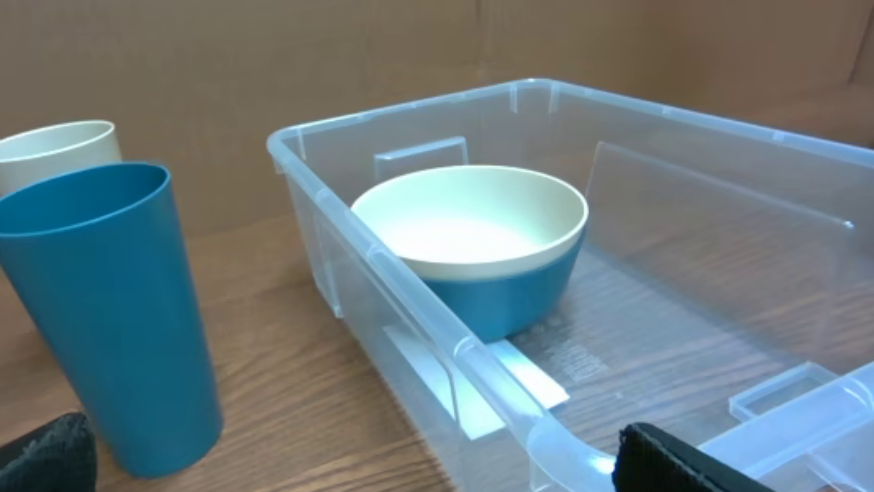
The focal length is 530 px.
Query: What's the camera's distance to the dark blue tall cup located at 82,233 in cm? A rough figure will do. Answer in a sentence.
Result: The dark blue tall cup located at 82,233 is at a depth of 23 centimetres.
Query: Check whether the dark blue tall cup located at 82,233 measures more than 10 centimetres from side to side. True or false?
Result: False.
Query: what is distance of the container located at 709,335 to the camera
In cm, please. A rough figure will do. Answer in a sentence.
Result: The depth of the container located at 709,335 is 36 centimetres.
